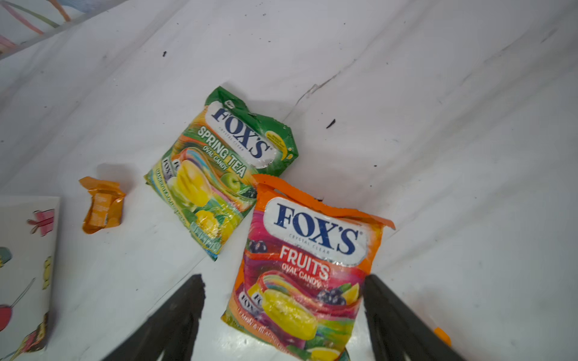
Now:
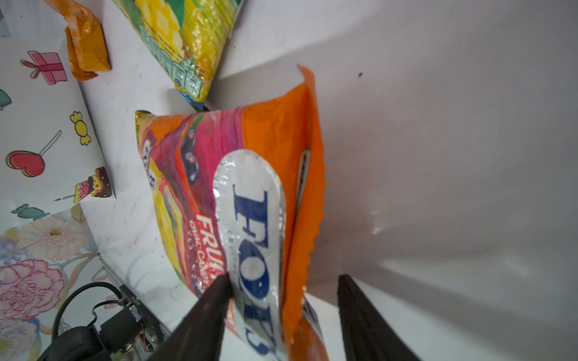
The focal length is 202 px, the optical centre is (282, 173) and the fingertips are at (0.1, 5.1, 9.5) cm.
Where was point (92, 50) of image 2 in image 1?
[113, 214]
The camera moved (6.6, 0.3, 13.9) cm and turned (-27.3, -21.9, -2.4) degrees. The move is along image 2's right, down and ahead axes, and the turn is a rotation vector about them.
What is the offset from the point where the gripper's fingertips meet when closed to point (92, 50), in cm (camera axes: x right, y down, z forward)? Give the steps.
Same point in image 1: (113, 214)
Lens distortion: small
With the camera's turn undone = (113, 214) rotated by (27.3, 21.9, 2.4) degrees = (215, 112)
Shift in x = 215 - 92 = 123 px
Pixels from centre = 215 - 282 = -67 px
Depth = (focal length * move right - pixels from centre * move ahead) / shift = (202 * 6.6 - (-67) * 13.9) / 123 = (1333.2 - (-931.3)) / 123 = 2264.5 / 123 = 18.4 cm
Right of the camera ~ -17.3 cm
Down from the camera ~ -10.5 cm
From the fingertips = (right, down, depth) - fingertips = (-17.3, -10.5, 18.4) - (0.1, 5.1, 9.5) = (-17.4, -15.6, 8.9) cm
Between the fingers? no
